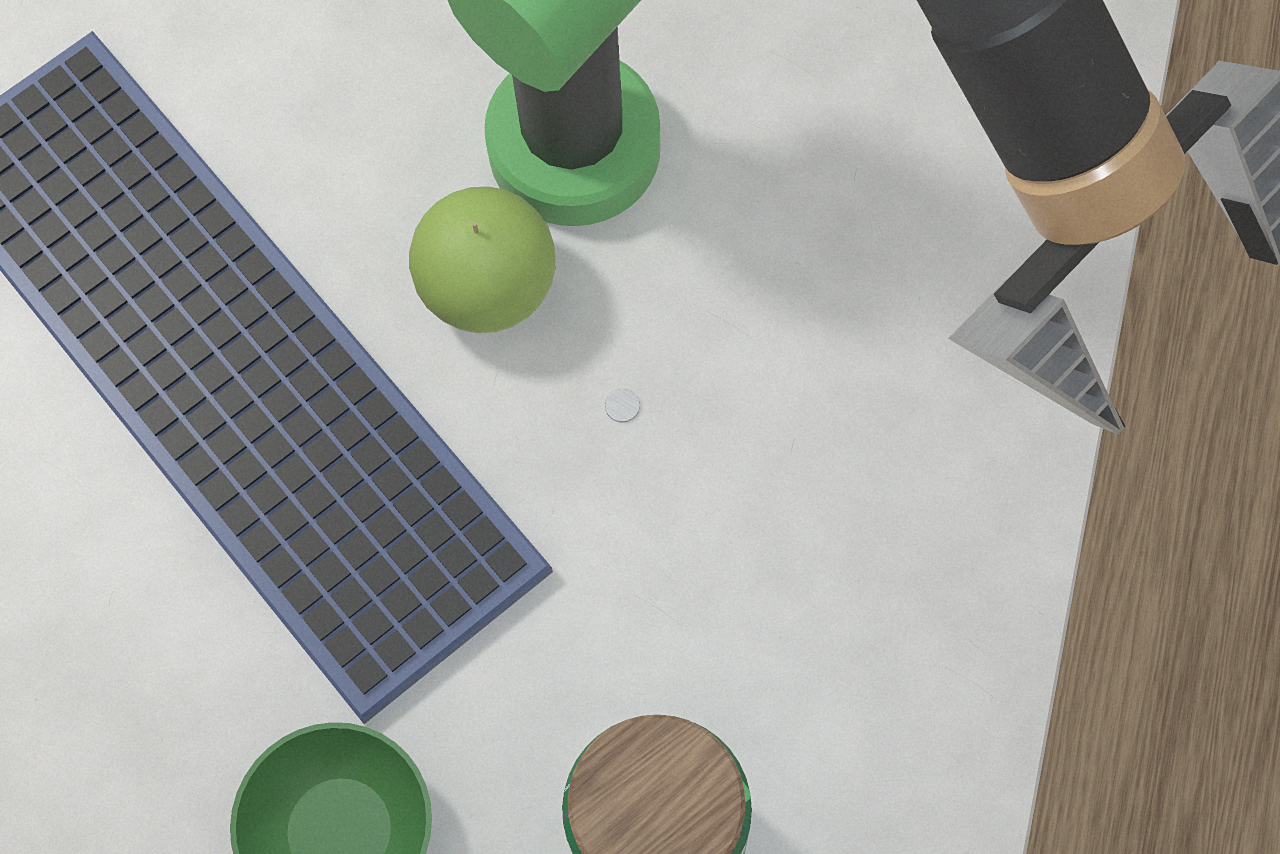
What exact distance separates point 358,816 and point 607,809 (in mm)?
187

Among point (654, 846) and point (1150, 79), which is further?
point (1150, 79)

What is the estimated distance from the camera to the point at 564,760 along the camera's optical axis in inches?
43.24

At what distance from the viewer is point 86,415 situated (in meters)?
1.168

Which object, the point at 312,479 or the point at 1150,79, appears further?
the point at 1150,79

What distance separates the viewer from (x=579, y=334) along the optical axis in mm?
1178

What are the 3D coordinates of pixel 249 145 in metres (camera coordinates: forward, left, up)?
(1.222, 0.230, 0.166)

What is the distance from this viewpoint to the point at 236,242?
118.3 centimetres

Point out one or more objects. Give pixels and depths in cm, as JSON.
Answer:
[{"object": "keyboard", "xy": [246, 385], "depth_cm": 115.7}]

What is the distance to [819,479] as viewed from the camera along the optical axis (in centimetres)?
114.7

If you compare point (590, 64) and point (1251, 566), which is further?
point (1251, 566)

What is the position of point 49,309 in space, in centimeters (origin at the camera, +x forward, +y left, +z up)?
(117.4, 33.5, 6.7)

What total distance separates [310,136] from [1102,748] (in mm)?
1033

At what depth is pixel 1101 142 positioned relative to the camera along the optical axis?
31.28 inches

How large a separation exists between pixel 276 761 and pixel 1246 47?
4.777ft

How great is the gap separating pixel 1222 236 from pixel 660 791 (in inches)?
51.26

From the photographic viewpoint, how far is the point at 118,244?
118.4 cm

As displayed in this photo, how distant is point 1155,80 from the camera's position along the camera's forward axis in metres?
1.225
